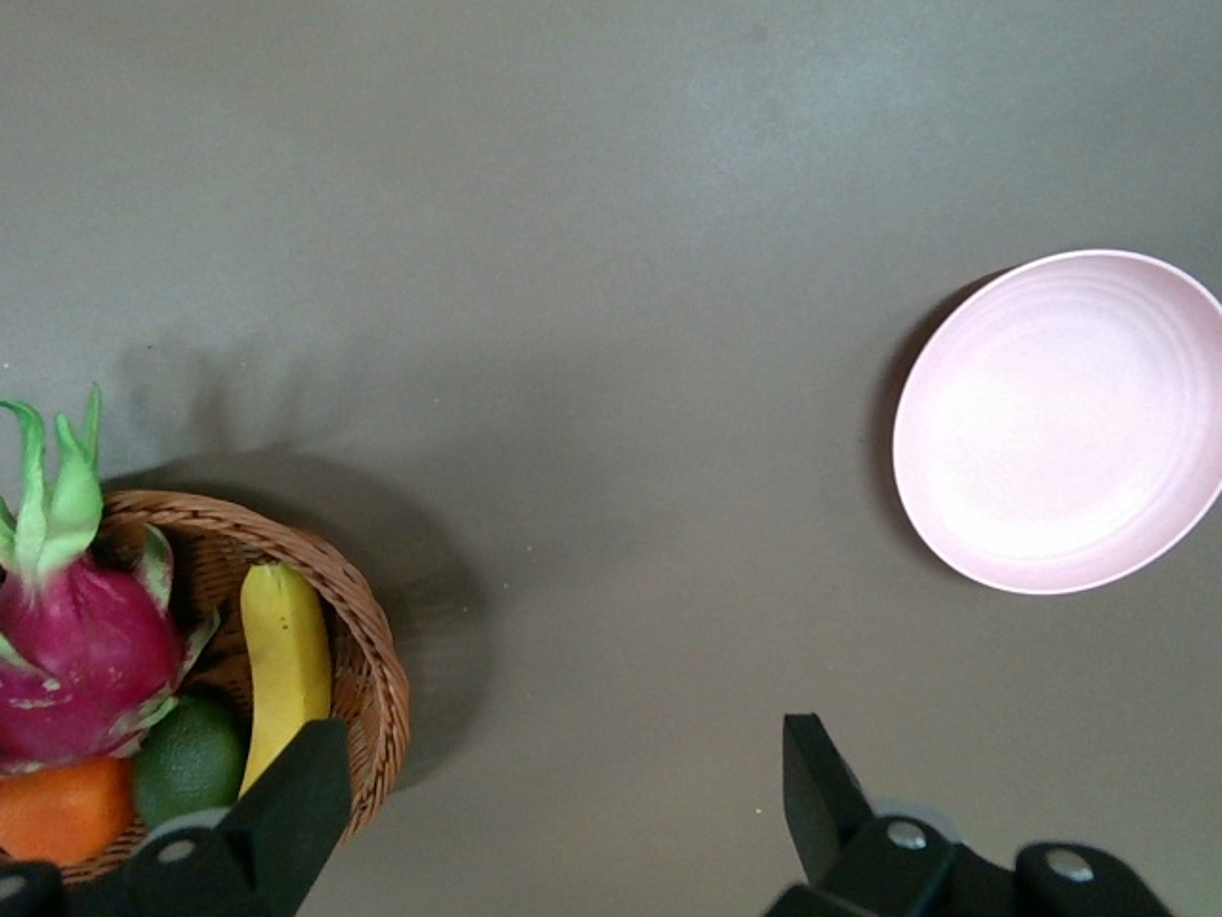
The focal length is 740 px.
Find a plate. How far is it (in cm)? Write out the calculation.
Pixel: (1058, 440)
Edge pixels: (1057, 255), (1057, 593)
Apparent size = 593 - 255 = 338 px
Real size ≈ 19.7 cm
Depth = focal length · real size / apparent size = 740 · 19.7 / 338 = 43.1 cm
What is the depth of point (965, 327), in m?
0.41
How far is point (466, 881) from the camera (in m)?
0.52
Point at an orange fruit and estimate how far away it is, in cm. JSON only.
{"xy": [62, 812], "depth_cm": 41.0}
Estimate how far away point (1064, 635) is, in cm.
47.0
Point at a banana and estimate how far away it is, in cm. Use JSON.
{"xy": [281, 612], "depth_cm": 38.7}
